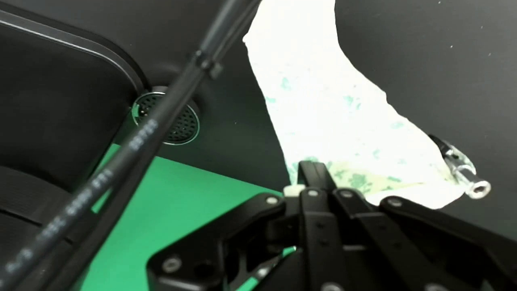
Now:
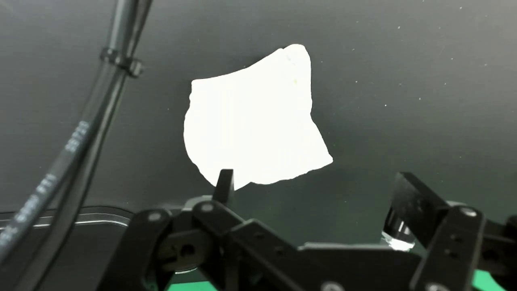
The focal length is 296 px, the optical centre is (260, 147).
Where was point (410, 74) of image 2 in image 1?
[497, 19]
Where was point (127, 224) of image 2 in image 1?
[123, 68]
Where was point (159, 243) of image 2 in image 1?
on the gripper
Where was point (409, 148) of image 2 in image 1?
[443, 106]
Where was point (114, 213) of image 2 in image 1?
[113, 50]
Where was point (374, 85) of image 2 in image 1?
[454, 14]
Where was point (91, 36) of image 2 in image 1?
out of view
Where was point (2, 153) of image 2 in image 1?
out of view
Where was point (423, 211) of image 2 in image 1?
on the gripper
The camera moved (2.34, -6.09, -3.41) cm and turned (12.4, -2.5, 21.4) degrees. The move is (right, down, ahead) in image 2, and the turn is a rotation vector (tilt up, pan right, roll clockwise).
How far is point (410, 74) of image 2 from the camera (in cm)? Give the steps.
Match in image 1: (497, 19)
Lens distortion: small
With the camera's turn undone = (497, 19) rotated by (-12.4, 2.5, -21.4) degrees = (446, 13)
Parallax in y = 13 - 74 = -61 px
Pixels from centre = 13 - 147 = -134 px
Depth = (focal length * move down - pixels from centre * move ahead) / parallax = (296 * (-6.09) - (-134) * (-3.41)) / (-61) = (-1802.64 - 456.94) / (-61) = -2259.58 / (-61) = 37.0 cm
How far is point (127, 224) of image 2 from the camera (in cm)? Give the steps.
Match in image 1: (123, 68)
Lens distortion: small
With the camera's turn undone = (123, 68) rotated by (-12.4, 2.5, -21.4) degrees = (133, 184)
Parallax in y = 184 - 224 = -40 px
Pixels from centre = 184 - 147 = 37 px
Depth = (focal length * move down - pixels from centre * move ahead) / parallax = (296 * (-6.09) - 37 * (-3.41)) / (-40) = (-1802.64 - (-126.17)) / (-40) = -1676.47 / (-40) = 41.9 cm
